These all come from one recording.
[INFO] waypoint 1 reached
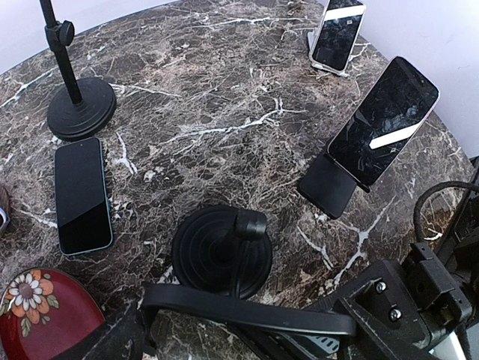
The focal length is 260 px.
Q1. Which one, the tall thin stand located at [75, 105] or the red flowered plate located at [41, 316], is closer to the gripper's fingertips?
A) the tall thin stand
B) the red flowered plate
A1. B

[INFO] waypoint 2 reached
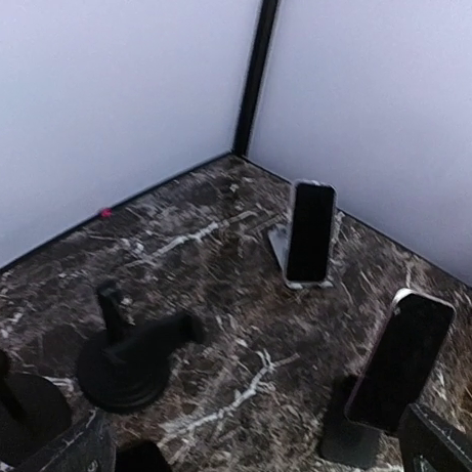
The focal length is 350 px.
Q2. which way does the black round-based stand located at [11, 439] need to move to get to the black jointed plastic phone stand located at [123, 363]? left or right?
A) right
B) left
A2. A

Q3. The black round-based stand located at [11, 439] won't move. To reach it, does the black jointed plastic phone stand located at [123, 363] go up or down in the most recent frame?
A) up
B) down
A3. B

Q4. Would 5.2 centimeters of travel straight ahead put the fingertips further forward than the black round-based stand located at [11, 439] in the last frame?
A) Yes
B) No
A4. B

